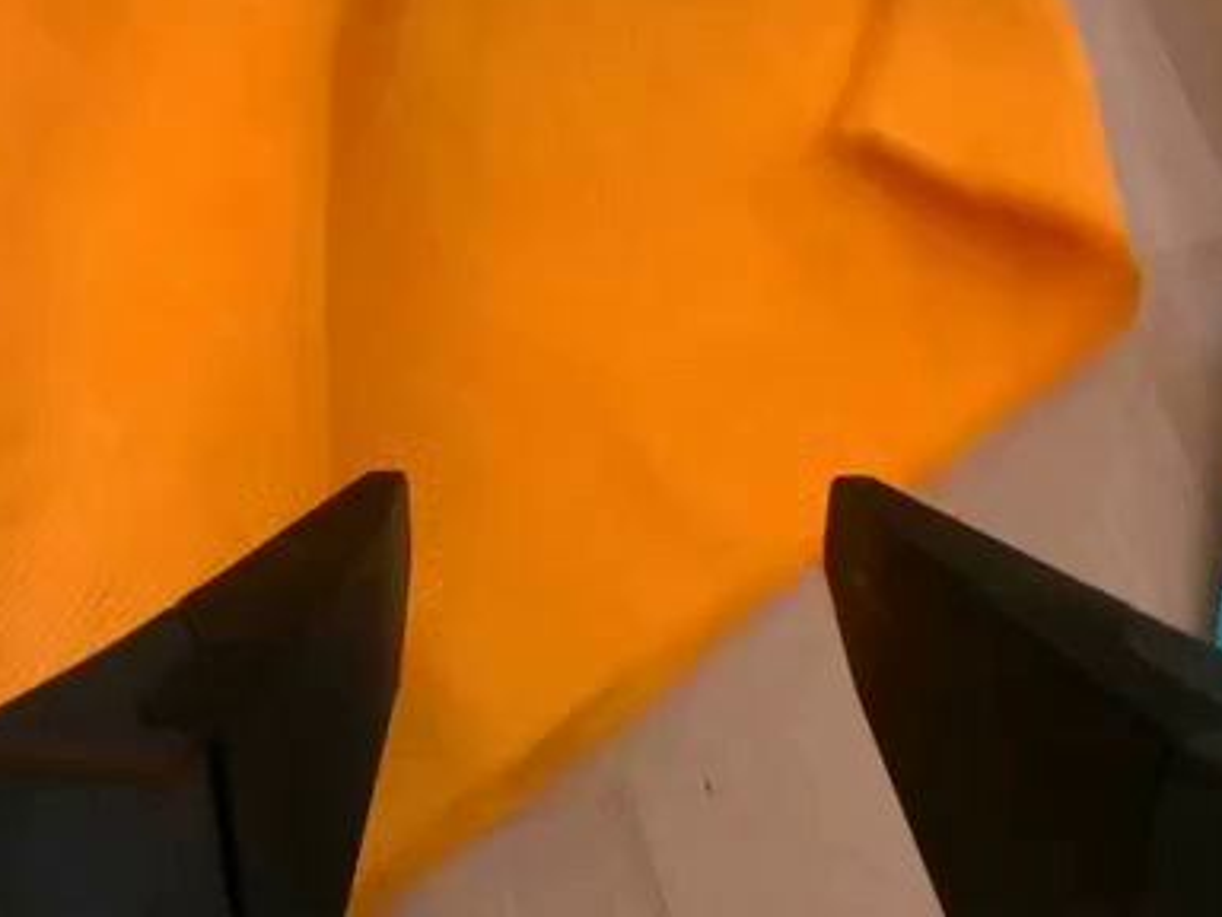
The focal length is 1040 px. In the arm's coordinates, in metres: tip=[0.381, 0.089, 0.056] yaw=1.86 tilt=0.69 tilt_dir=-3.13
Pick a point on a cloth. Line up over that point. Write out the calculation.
Cloth: at (186, 141)
Going straight down, the gripper lands at: (521, 576)
Offset right in the picture ≈ -0.059 m
Offset up in the picture ≈ 0.070 m
Picture right, in the arm's axes = (cos(yaw), sin(yaw)) = (cos(1.86), sin(1.86)) = (-0.285, 0.958)
Picture up, in the arm's axes = (-sin(yaw), cos(yaw)) = (-0.958, -0.285)
Move = offset right * picture right + offset up * picture up = -0.059 * (-0.285, 0.958) + 0.070 * (-0.958, -0.285) = (-0.050, -0.076) m
Goal = tip + move = (0.381, 0.089) + (-0.050, -0.076) = (0.331, 0.013) m
Length of the move = sqrt((-0.050)^2 + (-0.076)^2) = 0.091 m
Lined up before moving (within 0.02 m)? 0.091 >= 0.02, so no
